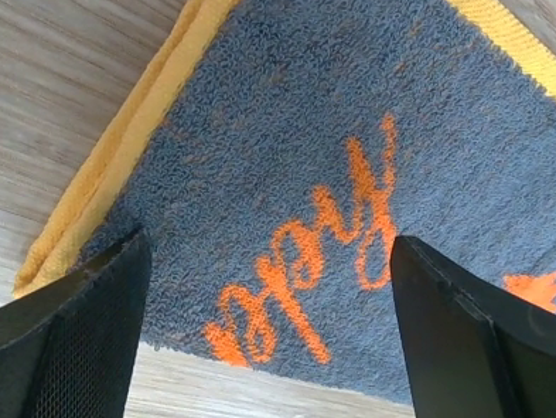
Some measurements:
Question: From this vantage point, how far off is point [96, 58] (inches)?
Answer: Roughly 4.8 inches.

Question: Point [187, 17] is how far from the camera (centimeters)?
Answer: Roughly 12.1 centimeters.

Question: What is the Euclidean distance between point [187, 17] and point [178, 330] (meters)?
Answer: Roughly 0.095 meters.

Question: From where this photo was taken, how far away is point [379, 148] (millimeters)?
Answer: Roughly 153 millimeters.

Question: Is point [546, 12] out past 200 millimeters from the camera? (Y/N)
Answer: N.

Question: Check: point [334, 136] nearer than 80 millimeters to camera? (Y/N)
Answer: N.

